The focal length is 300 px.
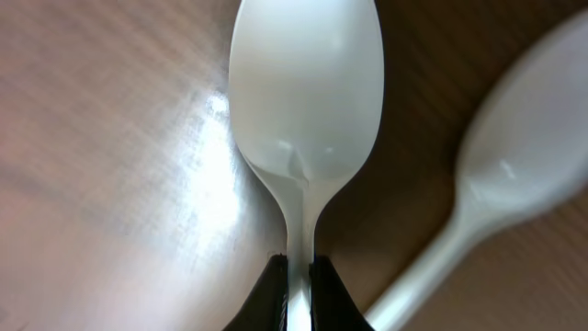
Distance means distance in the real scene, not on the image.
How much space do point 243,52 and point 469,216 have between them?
8.9 centimetres

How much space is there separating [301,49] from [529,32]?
0.192 feet

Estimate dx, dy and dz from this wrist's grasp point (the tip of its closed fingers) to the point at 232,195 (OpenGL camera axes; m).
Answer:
(-0.020, 0.024, -0.004)

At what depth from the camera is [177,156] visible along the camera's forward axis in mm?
94

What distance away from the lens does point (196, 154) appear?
9.3cm

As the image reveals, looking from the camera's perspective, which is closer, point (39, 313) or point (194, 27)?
point (194, 27)

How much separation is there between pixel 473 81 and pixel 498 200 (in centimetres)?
4.2

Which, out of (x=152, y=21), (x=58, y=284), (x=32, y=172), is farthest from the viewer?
(x=58, y=284)

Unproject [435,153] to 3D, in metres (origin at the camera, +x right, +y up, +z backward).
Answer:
(0.043, 0.004, -0.091)

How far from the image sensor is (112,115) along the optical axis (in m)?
0.088

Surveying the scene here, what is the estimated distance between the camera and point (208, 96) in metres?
0.085

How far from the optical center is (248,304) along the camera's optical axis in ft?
0.207

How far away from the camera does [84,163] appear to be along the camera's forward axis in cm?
9.6

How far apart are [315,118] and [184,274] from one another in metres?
0.083

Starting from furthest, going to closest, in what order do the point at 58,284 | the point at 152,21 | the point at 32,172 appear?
the point at 58,284 > the point at 32,172 > the point at 152,21

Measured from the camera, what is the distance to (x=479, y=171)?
0.093 m

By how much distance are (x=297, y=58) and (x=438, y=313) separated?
0.116 meters

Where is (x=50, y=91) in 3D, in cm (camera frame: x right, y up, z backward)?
(-7.1, 2.2, -8.6)

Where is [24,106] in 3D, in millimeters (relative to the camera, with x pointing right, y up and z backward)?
(-81, 18, -88)

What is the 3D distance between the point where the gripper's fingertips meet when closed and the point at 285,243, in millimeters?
14

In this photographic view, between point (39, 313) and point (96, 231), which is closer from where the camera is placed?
point (96, 231)

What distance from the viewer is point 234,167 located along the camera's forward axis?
0.095 meters

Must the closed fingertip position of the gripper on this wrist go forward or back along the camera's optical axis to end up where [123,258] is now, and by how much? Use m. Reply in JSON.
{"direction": "forward", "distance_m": 0.018}

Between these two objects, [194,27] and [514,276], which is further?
[514,276]

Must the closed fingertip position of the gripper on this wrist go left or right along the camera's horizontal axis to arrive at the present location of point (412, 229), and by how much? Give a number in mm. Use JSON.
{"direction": "right", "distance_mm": 41}

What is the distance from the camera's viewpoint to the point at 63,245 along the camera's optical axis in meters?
0.112
